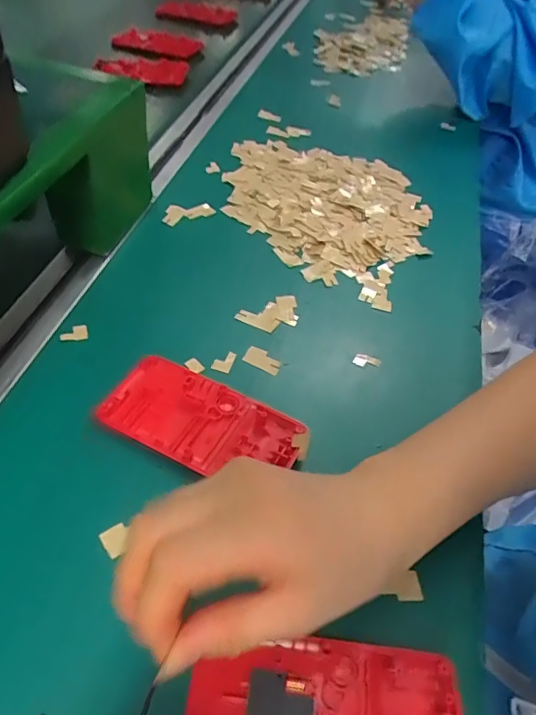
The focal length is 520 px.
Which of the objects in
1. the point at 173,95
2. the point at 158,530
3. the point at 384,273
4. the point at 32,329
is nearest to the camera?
the point at 158,530

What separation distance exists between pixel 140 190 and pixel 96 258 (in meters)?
0.078

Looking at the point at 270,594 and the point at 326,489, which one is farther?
the point at 326,489

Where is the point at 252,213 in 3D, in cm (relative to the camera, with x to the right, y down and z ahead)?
(-1.5, -13.3, 48.5)

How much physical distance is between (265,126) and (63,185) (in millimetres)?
309

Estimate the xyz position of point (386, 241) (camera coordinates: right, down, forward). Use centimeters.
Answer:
(10.8, -10.6, 48.0)

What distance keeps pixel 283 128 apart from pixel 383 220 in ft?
0.640

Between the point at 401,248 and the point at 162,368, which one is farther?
the point at 401,248

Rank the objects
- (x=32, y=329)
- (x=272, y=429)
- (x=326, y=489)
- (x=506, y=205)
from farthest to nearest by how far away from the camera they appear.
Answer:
(x=506, y=205) → (x=32, y=329) → (x=272, y=429) → (x=326, y=489)

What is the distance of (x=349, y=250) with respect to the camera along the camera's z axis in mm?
461

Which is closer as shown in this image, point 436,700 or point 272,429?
point 436,700

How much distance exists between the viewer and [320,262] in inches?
17.73

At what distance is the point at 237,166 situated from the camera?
54.5cm

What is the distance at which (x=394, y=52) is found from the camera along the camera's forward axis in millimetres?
818

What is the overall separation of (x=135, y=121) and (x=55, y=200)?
0.093 m

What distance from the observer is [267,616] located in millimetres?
195

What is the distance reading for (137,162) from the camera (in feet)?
1.456

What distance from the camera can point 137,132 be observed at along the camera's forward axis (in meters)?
0.429

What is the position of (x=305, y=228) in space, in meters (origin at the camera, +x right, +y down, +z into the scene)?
(0.033, -0.116, 0.474)

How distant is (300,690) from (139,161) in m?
0.400

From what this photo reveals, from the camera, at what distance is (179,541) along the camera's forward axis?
18.6cm

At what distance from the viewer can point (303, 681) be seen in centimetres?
24.0

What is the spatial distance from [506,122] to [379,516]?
2.197 feet
